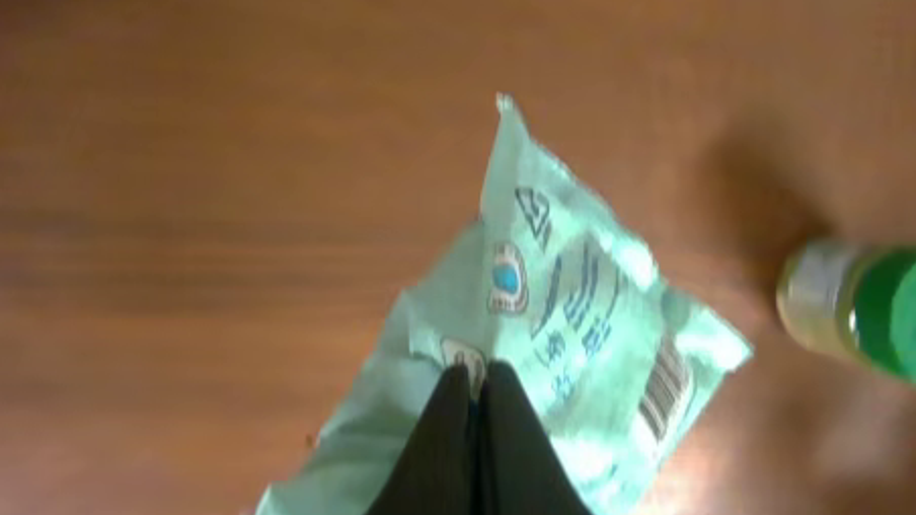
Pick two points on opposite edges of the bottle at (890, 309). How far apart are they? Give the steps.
Real size ≈ 6.1 cm
Endpoints: (885, 372), (896, 247)
Size in the image = √((896 − 885)² + (372 − 247)²) = 125 px
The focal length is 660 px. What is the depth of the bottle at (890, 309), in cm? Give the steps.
Depth = focal length × real size / size in the image = 660 × 6.1 / 125 = 32.2 cm
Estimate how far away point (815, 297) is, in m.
0.357
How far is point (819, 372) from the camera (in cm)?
39.6
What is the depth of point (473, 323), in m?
0.098
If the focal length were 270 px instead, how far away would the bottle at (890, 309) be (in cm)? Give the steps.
Depth = focal length × real size / size in the image = 270 × 6.1 / 125 = 13.2 cm
